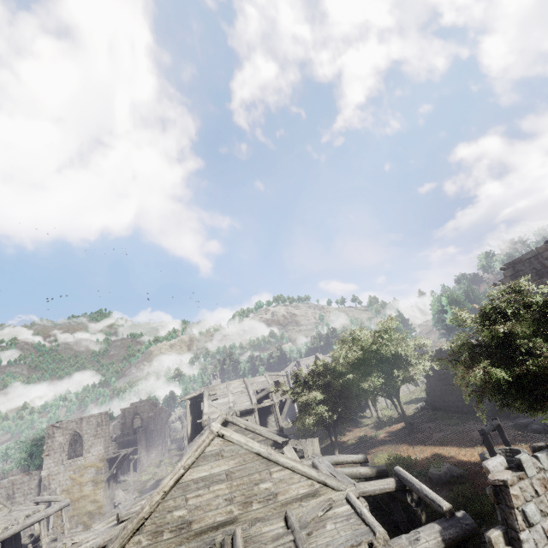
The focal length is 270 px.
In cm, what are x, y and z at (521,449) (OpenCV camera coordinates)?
(1145, 815, 1270)

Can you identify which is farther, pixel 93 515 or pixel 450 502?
pixel 93 515

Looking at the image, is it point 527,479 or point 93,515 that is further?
point 93,515

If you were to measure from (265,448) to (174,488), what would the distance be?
11.0ft

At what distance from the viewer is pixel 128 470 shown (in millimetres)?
50406

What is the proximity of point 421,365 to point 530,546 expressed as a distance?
1329 centimetres

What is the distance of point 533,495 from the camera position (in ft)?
23.4

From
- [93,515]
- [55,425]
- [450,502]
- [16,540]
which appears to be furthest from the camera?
[55,425]

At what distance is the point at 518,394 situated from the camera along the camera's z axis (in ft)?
32.2

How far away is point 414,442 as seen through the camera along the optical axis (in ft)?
60.2

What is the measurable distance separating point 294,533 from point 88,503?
34.4 m

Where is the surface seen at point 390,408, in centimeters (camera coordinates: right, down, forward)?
(1282, 1490, 3027)

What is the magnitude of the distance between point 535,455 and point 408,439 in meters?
13.3

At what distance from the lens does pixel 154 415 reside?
181 ft

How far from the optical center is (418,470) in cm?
1499

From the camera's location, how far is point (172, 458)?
51062 mm

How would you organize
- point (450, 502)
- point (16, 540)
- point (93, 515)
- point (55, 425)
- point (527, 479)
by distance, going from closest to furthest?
point (527, 479), point (450, 502), point (16, 540), point (93, 515), point (55, 425)

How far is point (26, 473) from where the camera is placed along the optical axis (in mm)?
30859

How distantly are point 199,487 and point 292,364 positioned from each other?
45018 mm

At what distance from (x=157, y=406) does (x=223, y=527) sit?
192 feet

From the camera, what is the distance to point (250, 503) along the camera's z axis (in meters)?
9.66

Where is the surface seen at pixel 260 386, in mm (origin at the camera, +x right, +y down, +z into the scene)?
(-1451, 12309, 29953)

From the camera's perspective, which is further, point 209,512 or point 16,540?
point 16,540
